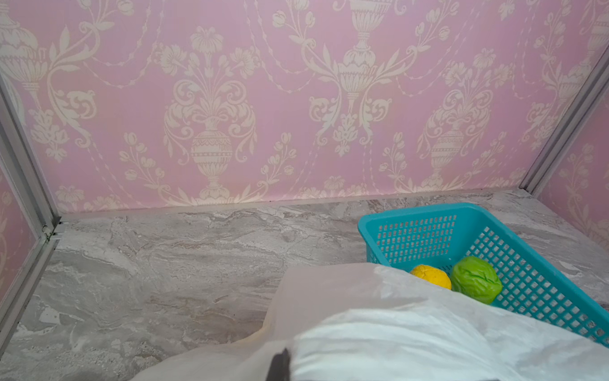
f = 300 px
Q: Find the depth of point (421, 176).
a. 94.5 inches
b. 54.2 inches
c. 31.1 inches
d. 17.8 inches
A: c
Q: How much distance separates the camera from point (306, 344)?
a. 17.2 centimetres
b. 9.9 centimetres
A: b
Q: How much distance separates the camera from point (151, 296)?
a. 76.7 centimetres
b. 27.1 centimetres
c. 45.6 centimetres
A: c
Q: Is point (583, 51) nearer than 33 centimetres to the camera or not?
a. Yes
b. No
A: b
